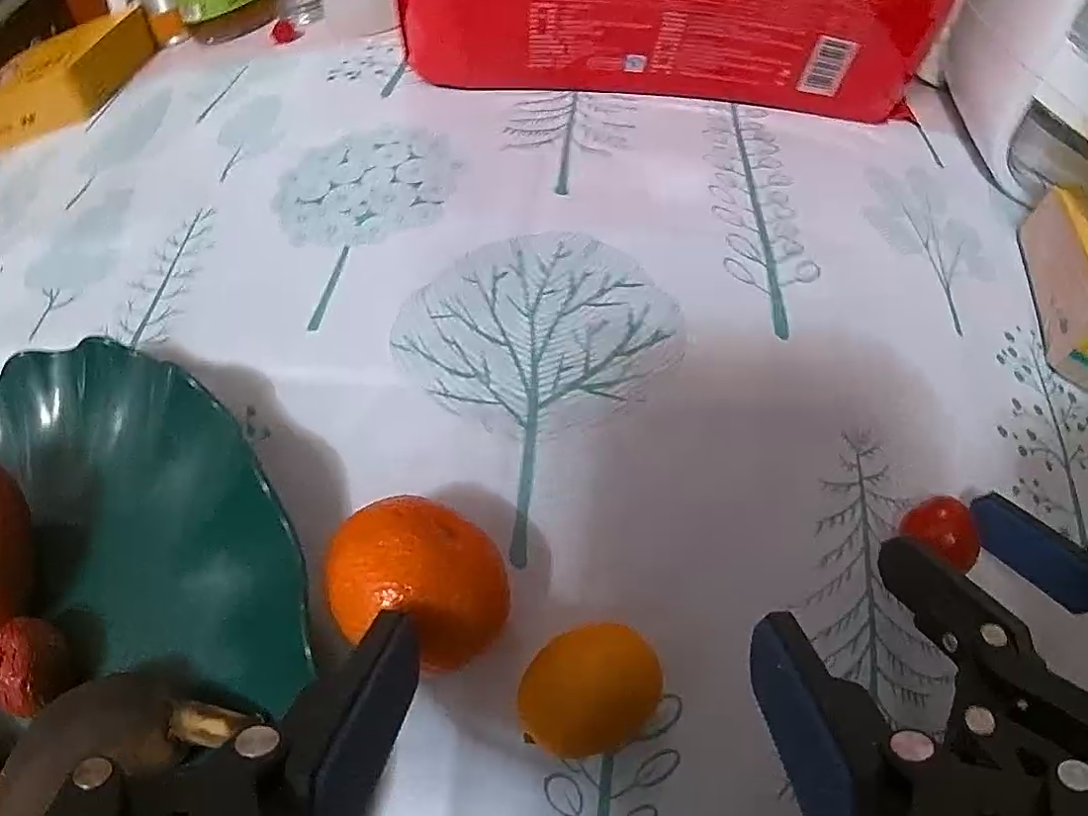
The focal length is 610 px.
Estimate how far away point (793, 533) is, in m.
0.180
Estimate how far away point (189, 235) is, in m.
0.217
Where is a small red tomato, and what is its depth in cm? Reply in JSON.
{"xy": [940, 522], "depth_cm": 16.2}
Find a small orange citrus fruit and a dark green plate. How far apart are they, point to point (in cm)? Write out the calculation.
Small orange citrus fruit: at (408, 554), depth ≈ 13.1 cm
Dark green plate: at (171, 558), depth ≈ 15.4 cm
Gap across the image ≈ 8.6 cm
Depth gap = 15.4 − 13.1 = 2.3 cm
Distance = √(gap across the image² + depth gap²) = √(8.6² + 2.3²) = 8.9 cm
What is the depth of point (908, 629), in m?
0.169
